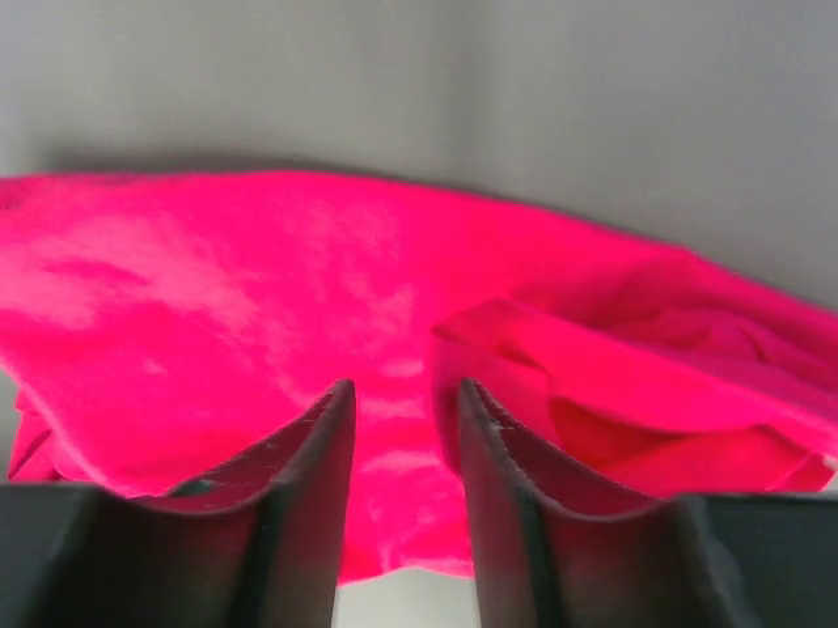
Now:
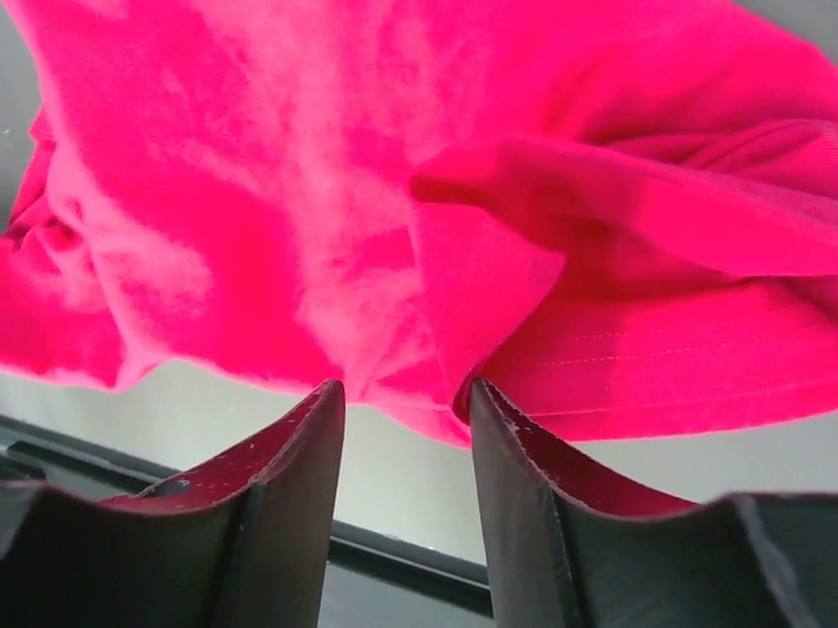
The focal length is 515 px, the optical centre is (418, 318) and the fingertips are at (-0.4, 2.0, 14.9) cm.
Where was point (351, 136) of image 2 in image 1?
[322, 360]
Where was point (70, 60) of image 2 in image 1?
[55, 383]
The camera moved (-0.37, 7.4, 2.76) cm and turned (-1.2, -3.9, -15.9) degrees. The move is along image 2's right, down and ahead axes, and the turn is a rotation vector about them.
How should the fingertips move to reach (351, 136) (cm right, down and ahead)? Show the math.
Same point in image 1: (322, 360)
Lens distortion: small
With the camera's turn undone = (322, 360) rotated by (1.2, 3.9, 15.9) degrees = (351, 326)
Disparity in y = 326 - 136 = 190 px
Pixels from centre = 326 - 318 = 8 px
Depth = (focal length * move down - pixels from centre * move ahead) / disparity = (515 * 7.4 - 8 * 2.76) / 190 = (3811 - 22.08) / 190 = 3788.92 / 190 = 19.9 cm
Right of the camera = (x - centre x) * depth / focal length = (351 - 418) * 19.9 / 515 = -2.6 cm
Down from the camera = (y - centre y) * depth / focal length = (136 - 318) * 19.9 / 515 = -7.0 cm
Offset = (right, down, depth) - fingertips = (-2.6, -7.0, 19.9) - (-0.4, 2.0, 14.9) = (-2.2, -9.0, 5.0) cm
Would closing now pinch that exact spot? no
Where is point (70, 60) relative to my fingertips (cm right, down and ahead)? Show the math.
Same point in image 1: (55, 383)
Lens distortion: small
With the camera's turn undone = (55, 383) rotated by (1.2, 3.9, 15.9) degrees = (103, 277)
Disparity in y = 277 - 60 = 217 px
Pixels from centre = 277 - 318 = -41 px
Depth = (focal length * move down - pixels from centre * move ahead) / disparity = (515 * 7.4 - (-41) * 2.76) / 217 = (3811 - (-113.16)) / 217 = 3924.16 / 217 = 18.1 cm
Right of the camera ~ -12.5 cm
Down from the camera ~ -9.2 cm
Offset = (right, down, depth) - fingertips = (-12.5, -9.2, 18.1) - (-0.4, 2.0, 14.9) = (-12.1, -11.2, 3.2) cm
Would closing now pinch that exact spot? no
